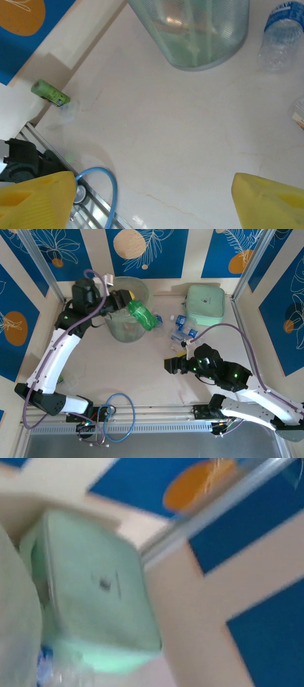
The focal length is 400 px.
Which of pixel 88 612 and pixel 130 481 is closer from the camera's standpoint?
pixel 88 612

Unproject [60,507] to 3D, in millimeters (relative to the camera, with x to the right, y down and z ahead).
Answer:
(-159, -111, 722)

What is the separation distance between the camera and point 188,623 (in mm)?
898

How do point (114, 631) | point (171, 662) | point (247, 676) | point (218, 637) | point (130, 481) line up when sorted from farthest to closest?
point (171, 662) > point (218, 637) > point (247, 676) > point (130, 481) > point (114, 631)

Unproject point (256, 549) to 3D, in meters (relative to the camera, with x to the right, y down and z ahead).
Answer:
(0.213, -0.047, 0.817)

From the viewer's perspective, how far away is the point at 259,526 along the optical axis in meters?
0.819

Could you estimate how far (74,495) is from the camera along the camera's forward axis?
2.326 ft

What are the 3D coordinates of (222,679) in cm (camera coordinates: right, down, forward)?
(15.0, 22.8, 83.2)

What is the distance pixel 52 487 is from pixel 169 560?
0.358m

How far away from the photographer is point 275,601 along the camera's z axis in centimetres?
78.2

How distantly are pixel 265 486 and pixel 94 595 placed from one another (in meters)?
0.421

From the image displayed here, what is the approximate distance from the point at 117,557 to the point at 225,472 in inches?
10.99

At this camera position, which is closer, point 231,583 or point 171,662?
point 231,583

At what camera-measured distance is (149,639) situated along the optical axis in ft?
2.244

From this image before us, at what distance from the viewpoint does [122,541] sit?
2.585ft

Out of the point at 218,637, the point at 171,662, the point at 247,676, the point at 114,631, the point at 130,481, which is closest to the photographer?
the point at 114,631

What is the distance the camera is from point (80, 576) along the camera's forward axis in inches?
25.33

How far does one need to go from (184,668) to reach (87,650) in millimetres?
360

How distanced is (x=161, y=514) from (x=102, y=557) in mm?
213

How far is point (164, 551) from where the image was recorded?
3.107ft

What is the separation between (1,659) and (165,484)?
0.605 meters

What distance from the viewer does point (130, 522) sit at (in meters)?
0.853
